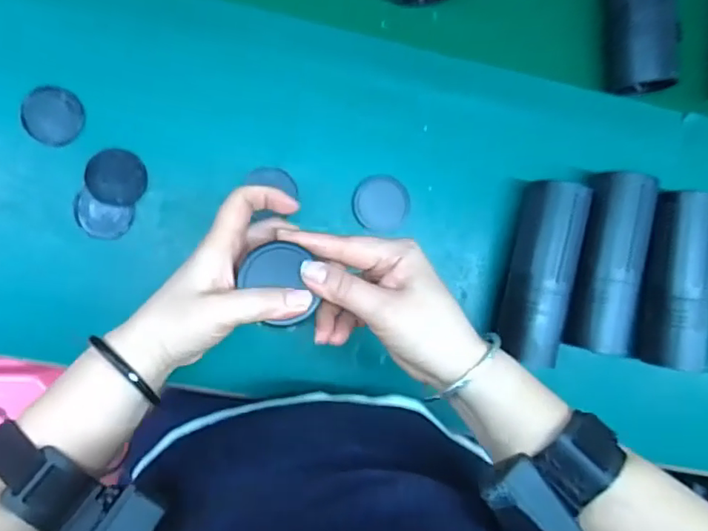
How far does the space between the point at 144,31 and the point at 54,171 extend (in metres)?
0.155

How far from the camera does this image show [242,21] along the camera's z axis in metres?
0.537

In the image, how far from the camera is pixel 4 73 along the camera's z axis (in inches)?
18.33

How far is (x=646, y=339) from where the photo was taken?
0.559 metres

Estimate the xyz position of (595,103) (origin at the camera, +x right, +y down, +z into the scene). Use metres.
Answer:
(0.238, -0.162, 0.580)

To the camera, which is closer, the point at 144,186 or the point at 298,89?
the point at 144,186

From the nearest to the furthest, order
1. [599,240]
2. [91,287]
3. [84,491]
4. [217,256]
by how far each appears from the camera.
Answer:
[84,491] → [217,256] → [91,287] → [599,240]

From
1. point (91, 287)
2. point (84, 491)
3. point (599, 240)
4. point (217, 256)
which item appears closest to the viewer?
point (84, 491)

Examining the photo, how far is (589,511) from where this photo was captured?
0.311 meters

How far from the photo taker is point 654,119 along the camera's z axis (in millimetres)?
580

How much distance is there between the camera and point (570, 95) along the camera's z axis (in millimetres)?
581

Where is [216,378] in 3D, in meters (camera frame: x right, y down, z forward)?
(-0.132, 0.107, 0.516)

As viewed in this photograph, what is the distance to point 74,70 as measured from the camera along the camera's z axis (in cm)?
47.7

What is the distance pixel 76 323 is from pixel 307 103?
0.300m

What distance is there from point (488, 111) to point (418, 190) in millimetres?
121

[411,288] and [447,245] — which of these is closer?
[411,288]

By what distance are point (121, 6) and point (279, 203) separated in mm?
281

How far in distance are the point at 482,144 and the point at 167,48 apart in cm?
31.8

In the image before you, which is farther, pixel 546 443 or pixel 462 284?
pixel 462 284

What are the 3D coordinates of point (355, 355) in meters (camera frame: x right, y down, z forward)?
(0.000, 0.084, 0.518)

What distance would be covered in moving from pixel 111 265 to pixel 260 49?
0.253m

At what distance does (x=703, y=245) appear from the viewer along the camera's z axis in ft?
1.724

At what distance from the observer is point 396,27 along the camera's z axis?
22.04 inches
